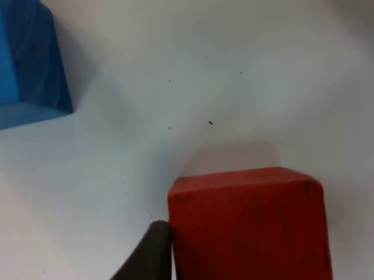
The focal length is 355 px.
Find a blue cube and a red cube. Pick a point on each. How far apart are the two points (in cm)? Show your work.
Blue cube: pixel (26, 65), depth ≈ 12.6 cm
Red cube: pixel (248, 224), depth ≈ 11.4 cm
Offset in the image plane ≈ 9.3 cm
Depth offset = 12.6 − 11.4 = 1.2 cm
Total distance = √(offset in the image plane² + depth offset²) = √(9.3² + 1.2²) = 9.4 cm
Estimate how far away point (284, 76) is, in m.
0.160
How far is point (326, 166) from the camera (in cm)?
16.0
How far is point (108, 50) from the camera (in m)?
0.162
